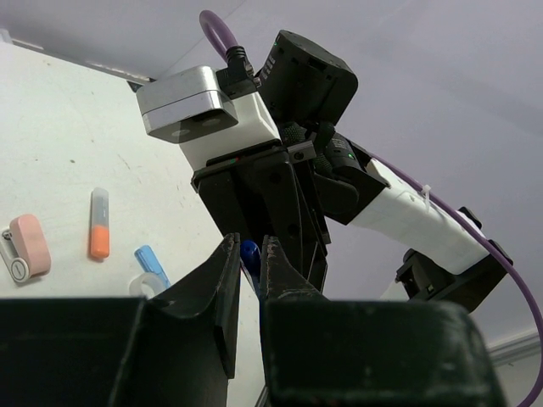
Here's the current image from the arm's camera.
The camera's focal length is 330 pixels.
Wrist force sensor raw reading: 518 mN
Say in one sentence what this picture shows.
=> A black and white robot arm with a purple cable reaches over a white surface with a few small items on it, seen past the dark fingers of my own gripper.
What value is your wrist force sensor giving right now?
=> My wrist force sensor reads 518 mN.
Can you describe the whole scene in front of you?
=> My dark gripper fingers fill the bottom of the view, with something blue visible at their tips. Beyond them is another robot arm in black and white, with a silver camera-like box and a purple cable. On the left, a white surface holds a pink item, a clear tube with an orange end, a small blue item and a white ring.
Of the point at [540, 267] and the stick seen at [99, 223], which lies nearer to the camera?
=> stick seen at [99, 223]
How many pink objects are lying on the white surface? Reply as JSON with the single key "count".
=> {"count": 1}
